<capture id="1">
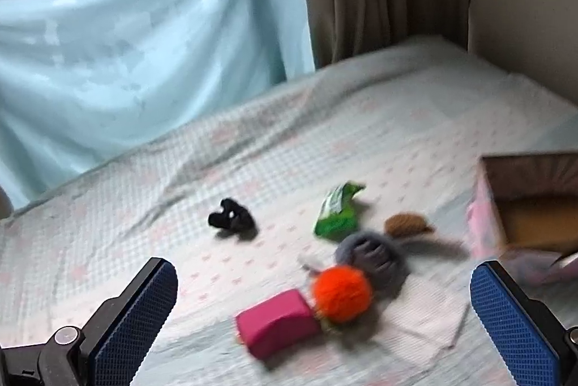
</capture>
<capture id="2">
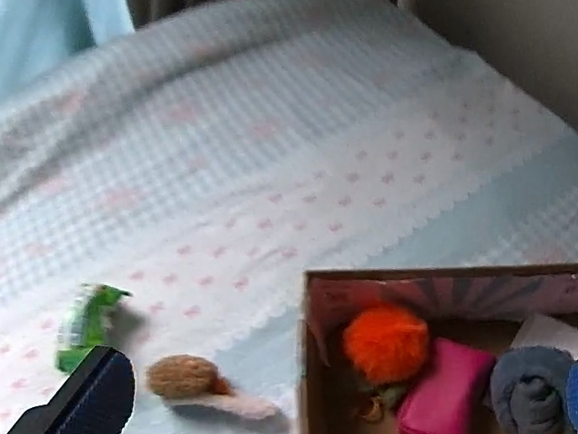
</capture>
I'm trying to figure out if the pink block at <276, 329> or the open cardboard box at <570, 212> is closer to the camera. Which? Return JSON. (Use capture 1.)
{"estimate": "pink block"}
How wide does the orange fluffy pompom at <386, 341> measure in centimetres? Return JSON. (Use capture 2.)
{"estimate_cm": 7.5}
